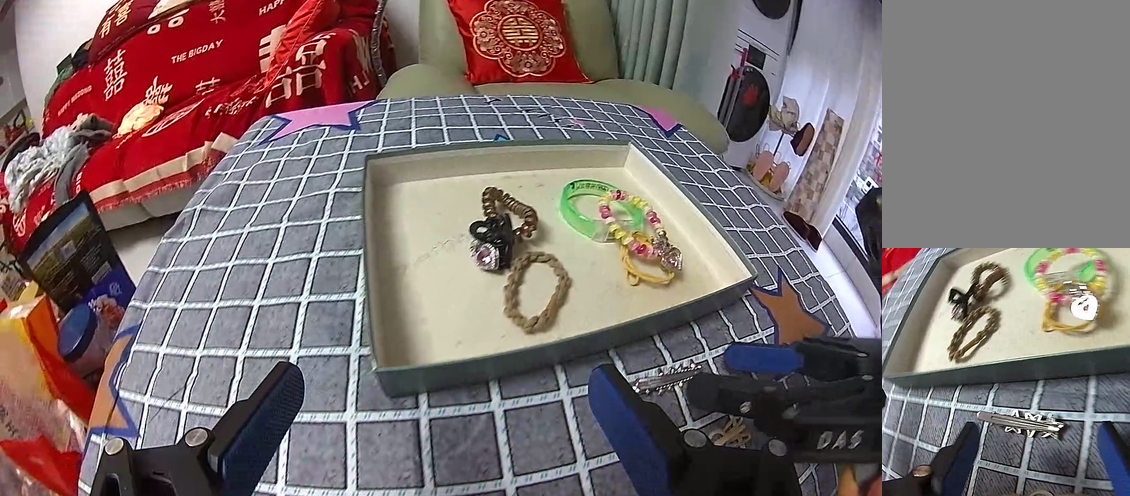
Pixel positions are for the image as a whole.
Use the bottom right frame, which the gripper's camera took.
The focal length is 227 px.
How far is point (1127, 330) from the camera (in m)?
0.159
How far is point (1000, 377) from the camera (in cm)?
17.1
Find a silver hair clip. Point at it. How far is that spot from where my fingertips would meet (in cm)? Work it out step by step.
Where the fingertips would meet: at (1039, 431), depth ≈ 12.9 cm
Silver hair clip: at (1020, 426), depth ≈ 15.6 cm
Forward = object depth - fingertip depth = 15.6 - 12.9 = 2.7 cm
Right of the fingertips ≈ -1.3 cm
Down from the fingertips ≈ 0.4 cm
Total distance = √(forward² + right² + down²) = √(2.7² + (-1.3)² + 0.4²) = 3.0 cm
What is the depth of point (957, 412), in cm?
18.6
